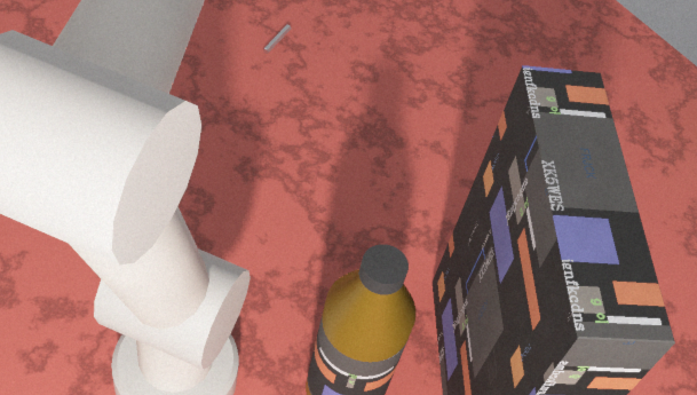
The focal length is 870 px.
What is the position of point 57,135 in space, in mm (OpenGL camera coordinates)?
(-105, 22, -319)

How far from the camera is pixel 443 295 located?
28.44 inches

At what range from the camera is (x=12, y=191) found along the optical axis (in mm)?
328

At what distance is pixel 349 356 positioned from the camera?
0.59m

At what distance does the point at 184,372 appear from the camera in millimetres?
615

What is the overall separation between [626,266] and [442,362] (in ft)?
0.88

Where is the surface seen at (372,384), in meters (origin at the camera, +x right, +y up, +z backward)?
(0.017, -0.133, -0.620)

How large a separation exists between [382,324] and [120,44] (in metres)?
0.27

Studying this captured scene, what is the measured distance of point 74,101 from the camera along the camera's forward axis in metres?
0.32

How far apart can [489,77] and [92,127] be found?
0.68m

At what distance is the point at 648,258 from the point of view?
1.564ft

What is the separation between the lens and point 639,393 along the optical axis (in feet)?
2.40

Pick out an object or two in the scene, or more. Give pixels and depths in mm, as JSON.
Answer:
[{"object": "bottle", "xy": [361, 338], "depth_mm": 571}, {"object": "box", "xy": [544, 285], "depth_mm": 492}]

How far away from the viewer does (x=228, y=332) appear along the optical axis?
0.60m
